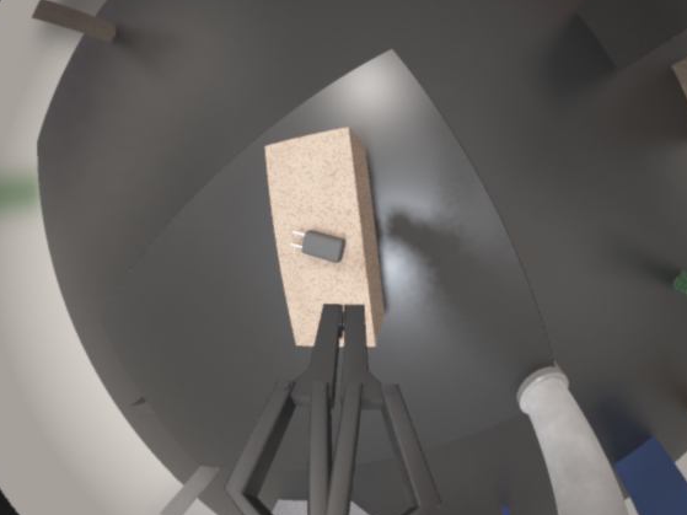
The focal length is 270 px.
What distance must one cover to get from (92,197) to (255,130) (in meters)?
1.978

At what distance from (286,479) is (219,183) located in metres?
2.432

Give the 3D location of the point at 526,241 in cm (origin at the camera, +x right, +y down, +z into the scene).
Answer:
(77.5, -6.0, 96.6)

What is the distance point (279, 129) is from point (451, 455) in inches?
73.13

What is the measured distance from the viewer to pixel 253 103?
45.34 inches

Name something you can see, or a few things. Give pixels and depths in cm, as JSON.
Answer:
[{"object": "box", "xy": [329, 208], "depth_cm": 26.5}, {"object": "charger", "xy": [322, 245], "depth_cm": 25.4}]

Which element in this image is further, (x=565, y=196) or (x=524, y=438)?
(x=524, y=438)

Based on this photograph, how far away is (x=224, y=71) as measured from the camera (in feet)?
3.796

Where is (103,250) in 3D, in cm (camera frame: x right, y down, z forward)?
(-215.1, -3.2, 176.6)

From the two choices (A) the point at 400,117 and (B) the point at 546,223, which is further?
(B) the point at 546,223

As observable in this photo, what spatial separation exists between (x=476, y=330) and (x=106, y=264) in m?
2.740

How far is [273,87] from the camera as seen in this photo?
1.110m

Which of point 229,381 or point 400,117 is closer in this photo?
point 400,117

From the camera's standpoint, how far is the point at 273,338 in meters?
0.424

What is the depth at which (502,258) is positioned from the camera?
1.014 ft

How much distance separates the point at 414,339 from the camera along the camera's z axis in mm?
362

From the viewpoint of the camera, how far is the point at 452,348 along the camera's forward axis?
0.350 m

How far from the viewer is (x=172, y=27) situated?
3.901 feet
